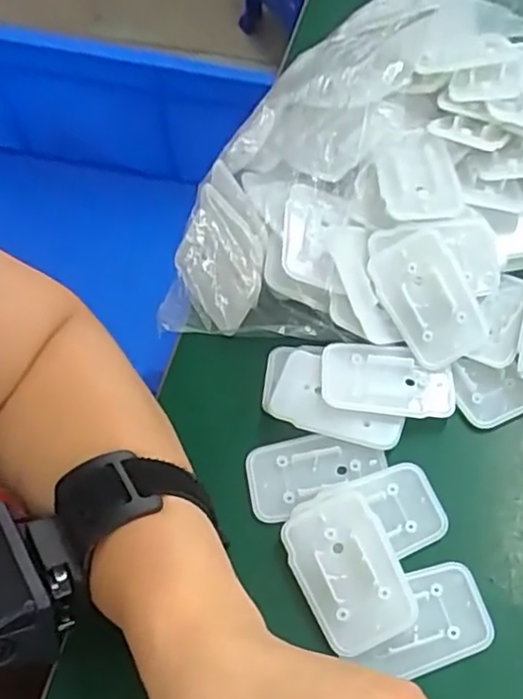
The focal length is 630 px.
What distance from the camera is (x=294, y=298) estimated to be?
351 mm

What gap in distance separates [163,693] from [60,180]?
0.744 m

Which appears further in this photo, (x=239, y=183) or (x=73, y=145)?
(x=73, y=145)

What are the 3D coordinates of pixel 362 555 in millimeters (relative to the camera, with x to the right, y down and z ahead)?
(45, 92, 268)

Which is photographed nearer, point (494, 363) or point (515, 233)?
point (494, 363)

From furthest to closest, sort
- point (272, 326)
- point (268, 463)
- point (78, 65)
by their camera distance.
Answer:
1. point (78, 65)
2. point (272, 326)
3. point (268, 463)

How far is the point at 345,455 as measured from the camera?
31.1 centimetres

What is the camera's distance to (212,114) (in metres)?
0.733

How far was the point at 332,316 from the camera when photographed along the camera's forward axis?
345mm

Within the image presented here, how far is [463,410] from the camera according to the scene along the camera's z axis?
31.8 cm

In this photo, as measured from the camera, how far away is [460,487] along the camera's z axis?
294mm

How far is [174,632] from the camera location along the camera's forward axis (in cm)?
19.7

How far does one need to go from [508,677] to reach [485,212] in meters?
0.249

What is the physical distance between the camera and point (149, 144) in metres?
0.789

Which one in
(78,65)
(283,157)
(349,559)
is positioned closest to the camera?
(349,559)

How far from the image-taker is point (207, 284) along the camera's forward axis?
0.378m

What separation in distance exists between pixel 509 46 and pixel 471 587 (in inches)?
13.01

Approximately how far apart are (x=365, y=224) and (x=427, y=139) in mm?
64

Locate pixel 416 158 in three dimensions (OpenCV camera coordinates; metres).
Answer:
(0.090, -0.105, 0.372)

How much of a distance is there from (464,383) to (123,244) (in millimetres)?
637

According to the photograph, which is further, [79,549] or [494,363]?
[494,363]

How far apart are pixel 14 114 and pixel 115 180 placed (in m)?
0.113

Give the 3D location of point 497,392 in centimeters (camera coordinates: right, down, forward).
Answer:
(12.6, 2.2, 32.0)
